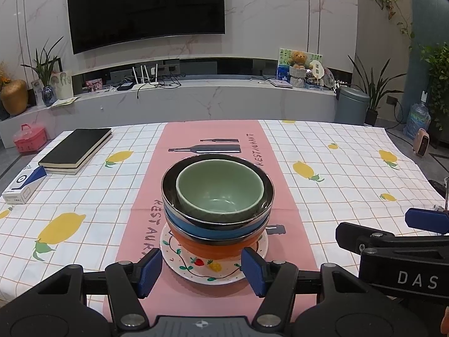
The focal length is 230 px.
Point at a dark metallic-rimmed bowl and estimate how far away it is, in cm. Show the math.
Location: (266, 203)
Edge pixels: (161, 189), (273, 194)
Apparent span = √((273 - 161)² + (194 - 189)²) = 112 px
Real span ≈ 12.0 cm
Depth = focal length × real span / apparent span = 230 × 12.0 / 112 = 24.6 cm
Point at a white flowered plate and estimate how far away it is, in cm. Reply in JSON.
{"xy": [200, 269], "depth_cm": 27.7}
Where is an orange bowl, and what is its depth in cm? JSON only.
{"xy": [216, 249], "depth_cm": 23.0}
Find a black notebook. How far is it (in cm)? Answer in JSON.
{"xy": [75, 151], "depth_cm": 54.0}
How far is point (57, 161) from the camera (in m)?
0.506
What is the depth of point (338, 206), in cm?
38.2
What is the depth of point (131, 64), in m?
1.579
